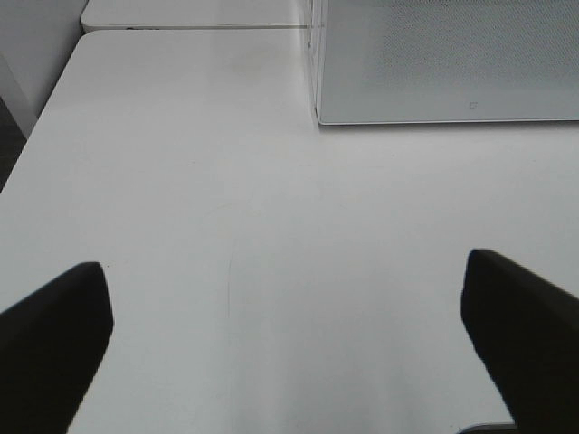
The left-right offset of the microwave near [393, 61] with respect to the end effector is 11.5 cm right.
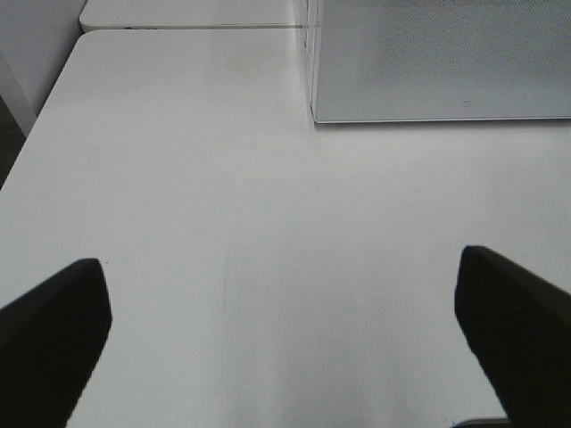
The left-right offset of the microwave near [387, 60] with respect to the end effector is 11.5 cm right.
